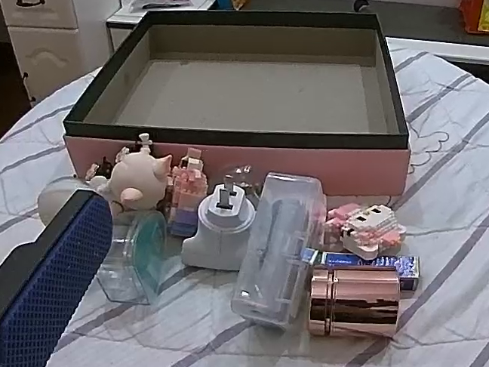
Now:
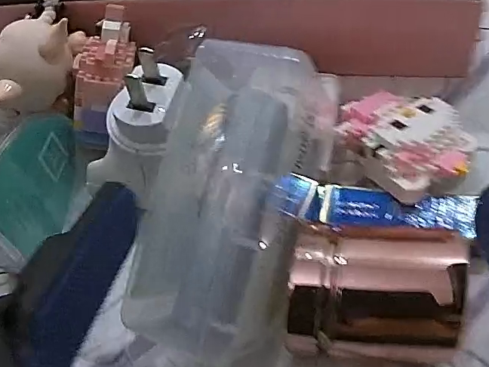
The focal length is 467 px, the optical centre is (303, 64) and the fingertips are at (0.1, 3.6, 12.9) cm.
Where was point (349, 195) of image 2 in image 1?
[335, 256]
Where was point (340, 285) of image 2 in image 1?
[336, 295]
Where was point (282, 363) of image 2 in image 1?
[304, 342]
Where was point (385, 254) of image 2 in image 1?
[360, 277]
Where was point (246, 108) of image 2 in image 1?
[287, 207]
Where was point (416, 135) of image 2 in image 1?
[371, 223]
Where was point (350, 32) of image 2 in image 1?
[331, 170]
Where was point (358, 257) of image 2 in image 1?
[345, 279]
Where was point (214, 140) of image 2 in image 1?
[270, 224]
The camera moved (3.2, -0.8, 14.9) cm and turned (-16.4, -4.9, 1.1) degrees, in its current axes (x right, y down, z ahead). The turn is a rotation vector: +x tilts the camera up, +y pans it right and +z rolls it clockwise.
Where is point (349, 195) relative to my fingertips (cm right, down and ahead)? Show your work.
Match in image 1: (335, 256)
Lens distortion: too large to triangulate
Depth by eye ≈ 16.8 cm
Right of the camera = (x - centre x) · depth / focal length = (349 - 303) · 16.8 / 467 = 1.7 cm
Down from the camera = (y - centre y) · depth / focal length = (195 - 64) · 16.8 / 467 = 4.7 cm
From the fingertips = (right, down, depth) - fingertips = (1.7, 4.7, 16.8) - (0.1, 3.6, 12.9) = (1.6, 1.1, 3.9) cm
If I closed now, would that point be between the fingertips? no
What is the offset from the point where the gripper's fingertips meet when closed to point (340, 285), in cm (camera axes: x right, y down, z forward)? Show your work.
Match in image 1: (336, 295)
Lens distortion: too large to triangulate
Depth by eye ≈ 12.0 cm
Right of the camera ≈ 1.0 cm
Down from the camera ≈ 6.2 cm
From the fingertips = (right, down, depth) - fingertips = (1.0, 6.2, 12.0) - (0.1, 3.6, 12.9) = (0.9, 2.6, -0.9) cm
If I closed now, would that point be between the fingertips? no
